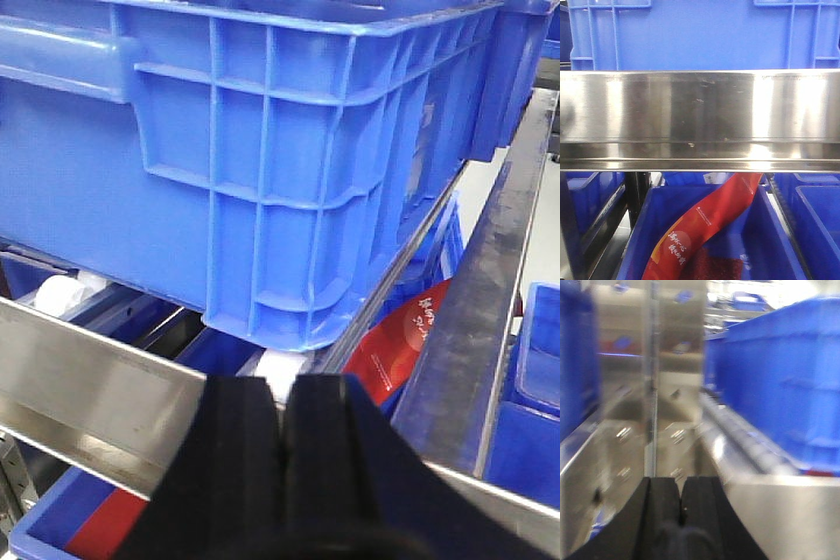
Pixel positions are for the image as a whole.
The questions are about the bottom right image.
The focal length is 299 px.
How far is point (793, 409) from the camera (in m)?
0.311
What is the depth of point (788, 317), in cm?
31.5
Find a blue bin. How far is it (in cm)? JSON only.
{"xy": [798, 383], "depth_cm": 30.0}
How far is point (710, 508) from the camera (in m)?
0.089
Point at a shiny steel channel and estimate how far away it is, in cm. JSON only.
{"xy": [652, 430], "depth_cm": 32.9}
